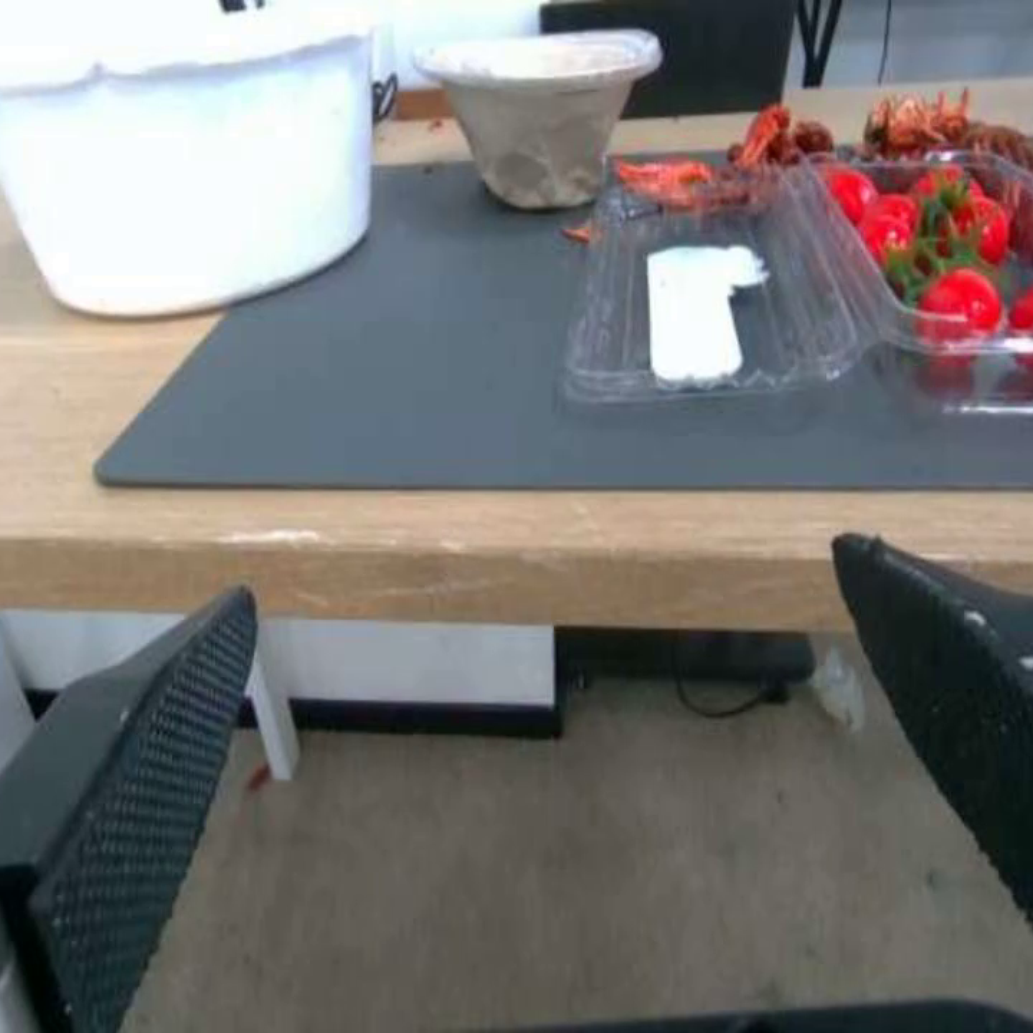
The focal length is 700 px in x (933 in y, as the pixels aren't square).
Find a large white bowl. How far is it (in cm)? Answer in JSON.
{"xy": [174, 172], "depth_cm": 32.0}
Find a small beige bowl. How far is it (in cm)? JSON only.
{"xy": [541, 108], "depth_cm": 38.1}
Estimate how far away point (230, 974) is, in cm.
88.9
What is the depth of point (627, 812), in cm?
101.8
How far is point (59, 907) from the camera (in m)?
0.07
